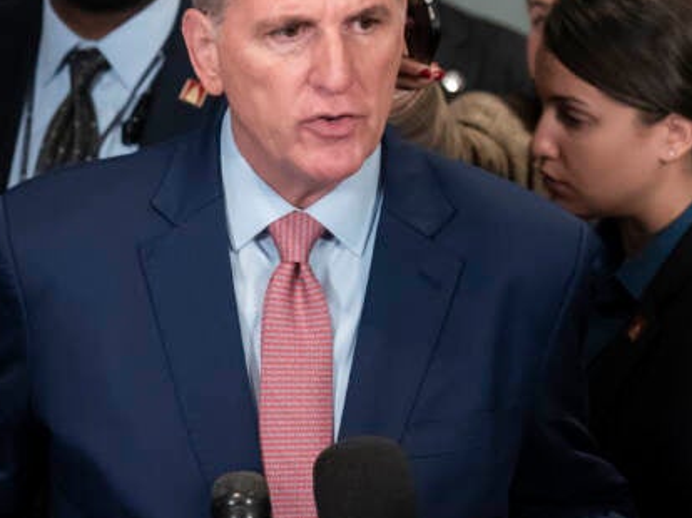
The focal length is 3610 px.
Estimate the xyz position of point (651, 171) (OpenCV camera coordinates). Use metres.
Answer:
(0.46, -0.13, 5.43)

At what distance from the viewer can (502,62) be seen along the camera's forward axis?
25.4ft

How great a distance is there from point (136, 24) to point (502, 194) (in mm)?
1741

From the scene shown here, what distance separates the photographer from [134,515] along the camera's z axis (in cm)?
403

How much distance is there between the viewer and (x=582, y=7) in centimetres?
559

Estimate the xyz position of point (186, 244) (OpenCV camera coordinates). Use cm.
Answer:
(-18, -2, 415)

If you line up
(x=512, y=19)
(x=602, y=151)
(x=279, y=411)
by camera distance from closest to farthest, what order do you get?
(x=279, y=411)
(x=602, y=151)
(x=512, y=19)

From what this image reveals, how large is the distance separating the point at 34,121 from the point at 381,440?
2.94 meters

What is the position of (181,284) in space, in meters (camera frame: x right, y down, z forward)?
(-0.19, 0.03, 4.13)

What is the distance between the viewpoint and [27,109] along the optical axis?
6.09m

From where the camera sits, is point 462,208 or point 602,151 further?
point 602,151

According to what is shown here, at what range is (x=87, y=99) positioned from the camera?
593 centimetres

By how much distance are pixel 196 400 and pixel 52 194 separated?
13.7 inches

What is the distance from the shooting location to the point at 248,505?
3.02 m

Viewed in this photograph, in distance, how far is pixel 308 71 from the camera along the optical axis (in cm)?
395

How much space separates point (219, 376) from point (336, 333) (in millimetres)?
172

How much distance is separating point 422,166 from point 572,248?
0.21 m

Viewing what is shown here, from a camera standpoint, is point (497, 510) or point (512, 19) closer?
point (497, 510)

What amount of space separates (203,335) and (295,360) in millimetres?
110

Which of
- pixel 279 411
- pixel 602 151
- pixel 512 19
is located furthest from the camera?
pixel 512 19

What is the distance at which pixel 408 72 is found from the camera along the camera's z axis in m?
4.96

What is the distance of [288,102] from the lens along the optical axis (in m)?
3.98
